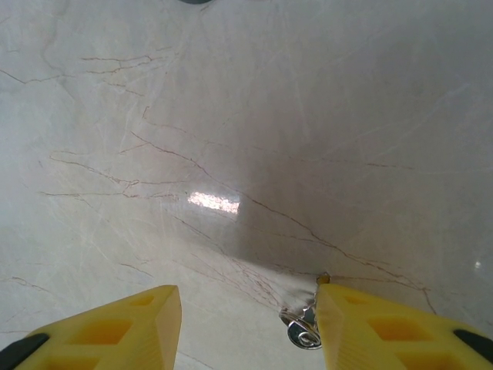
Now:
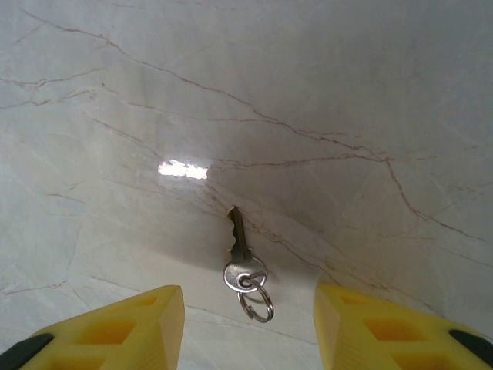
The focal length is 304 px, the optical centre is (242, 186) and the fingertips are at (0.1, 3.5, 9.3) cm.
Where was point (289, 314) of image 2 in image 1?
out of view
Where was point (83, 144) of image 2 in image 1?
[161, 232]
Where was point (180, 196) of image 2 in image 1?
[238, 286]
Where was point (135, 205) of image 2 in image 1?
[197, 286]
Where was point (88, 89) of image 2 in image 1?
[172, 194]
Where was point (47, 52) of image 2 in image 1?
[144, 163]
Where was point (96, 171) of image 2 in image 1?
[168, 254]
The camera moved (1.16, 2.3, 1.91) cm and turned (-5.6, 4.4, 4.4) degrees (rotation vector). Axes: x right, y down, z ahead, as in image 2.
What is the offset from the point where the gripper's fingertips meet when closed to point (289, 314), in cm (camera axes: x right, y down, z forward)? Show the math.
In image 1: out of view, so can't triangulate
Depth ≈ 10.2 cm
Right of the camera = (x − centre x) × depth ÷ focal length = (289 − 242) × 10.2 ÷ 304 = 1.6 cm
Down from the camera = (y − centre y) × depth ÷ focal length = (314 − 186) × 10.2 ÷ 304 = 4.3 cm
Offset = (right, down, depth) − fingertips = (1.6, 4.3, 10.2) − (0.1, 3.5, 9.3) = (1.5, 0.8, 0.9) cm
Between the fingers? maybe
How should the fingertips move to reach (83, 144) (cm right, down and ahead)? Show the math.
In image 1: (161, 232)
Lens distortion: small
Without the rotation = (161, 232) rotated by (5.6, -4.4, -4.4) degrees = (139, 210)
Shift in y = 210 − 144 = 66 px
Pixels from centre = 210 − 186 = 24 px
Depth = (focal length × move down − pixels from centre × move ahead) ÷ shift = (304 × 2.3 − 24 × 1.91) ÷ 66 = (699.2 − 45.84) ÷ 66 = 653.36 ÷ 66 = 9.9 cm
Right of the camera = (x − centre x) × depth ÷ focal length = (83 − 242) × 9.9 ÷ 304 = -5.2 cm
Down from the camera = (y − centre y) × depth ÷ focal length = (144 − 186) × 9.9 ÷ 304 = -1.4 cm
Offset = (right, down, depth) − fingertips = (-5.2, -1.4, 9.9) − (0.1, 3.5, 9.3) = (-5.3, -4.9, 0.6) cm
Between the fingers? no
